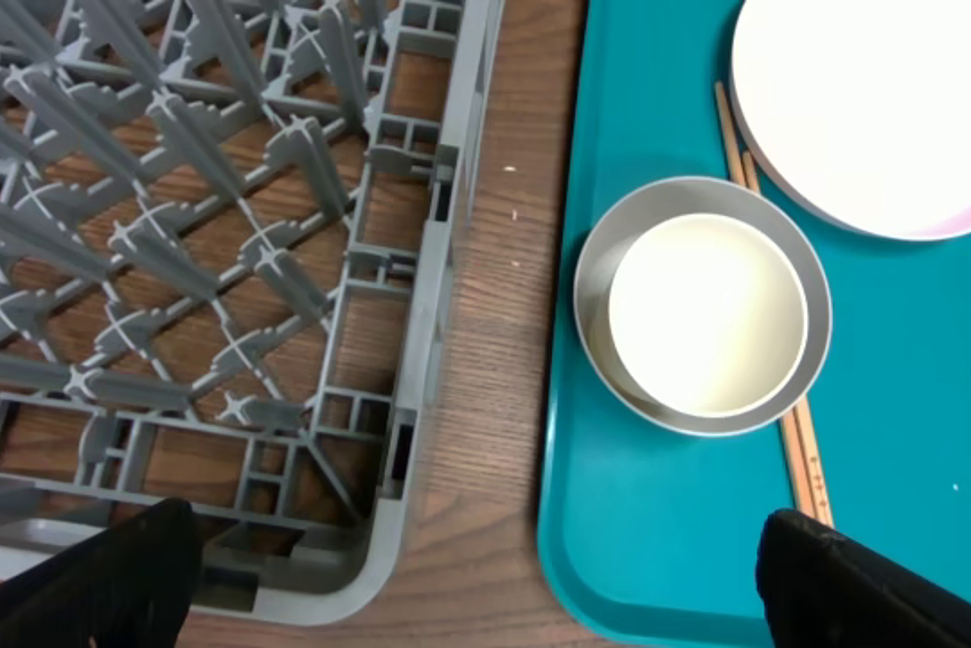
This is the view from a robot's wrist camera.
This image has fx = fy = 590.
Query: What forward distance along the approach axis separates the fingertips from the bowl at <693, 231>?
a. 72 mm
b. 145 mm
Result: b
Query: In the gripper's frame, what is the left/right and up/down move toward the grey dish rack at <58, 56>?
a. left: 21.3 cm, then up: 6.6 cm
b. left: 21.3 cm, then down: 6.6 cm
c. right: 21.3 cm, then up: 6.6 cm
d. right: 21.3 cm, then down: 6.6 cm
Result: a
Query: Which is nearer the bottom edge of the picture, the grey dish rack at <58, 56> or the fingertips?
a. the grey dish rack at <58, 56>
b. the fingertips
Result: b
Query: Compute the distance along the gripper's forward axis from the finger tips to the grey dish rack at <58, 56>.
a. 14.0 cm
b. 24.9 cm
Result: b
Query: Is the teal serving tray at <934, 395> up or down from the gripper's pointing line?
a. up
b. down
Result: b
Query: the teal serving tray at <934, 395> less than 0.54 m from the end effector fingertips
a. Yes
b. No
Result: a
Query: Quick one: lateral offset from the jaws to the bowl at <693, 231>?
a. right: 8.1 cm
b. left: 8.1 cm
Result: a
